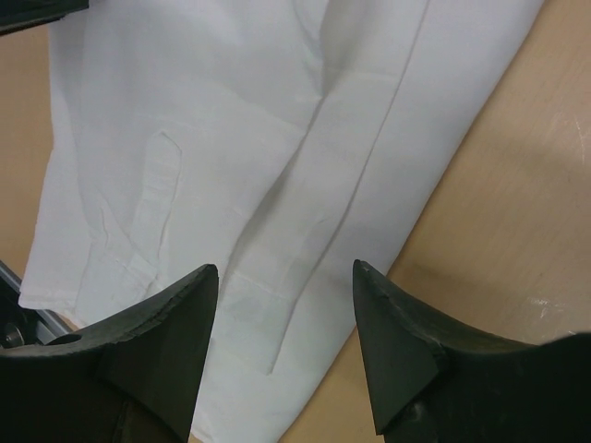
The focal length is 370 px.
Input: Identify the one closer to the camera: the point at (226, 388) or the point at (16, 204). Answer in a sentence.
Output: That's the point at (226, 388).
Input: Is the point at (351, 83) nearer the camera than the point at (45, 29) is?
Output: yes
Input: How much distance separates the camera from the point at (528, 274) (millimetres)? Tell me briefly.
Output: Roughly 143 mm from the viewpoint.
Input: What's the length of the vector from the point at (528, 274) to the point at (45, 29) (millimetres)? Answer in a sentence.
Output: It comes to 324 mm.
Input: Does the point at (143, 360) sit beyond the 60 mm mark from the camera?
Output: yes
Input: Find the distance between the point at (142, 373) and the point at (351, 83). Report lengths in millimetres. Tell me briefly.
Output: 131 mm
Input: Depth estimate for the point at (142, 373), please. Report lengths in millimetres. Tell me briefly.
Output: About 78 mm.
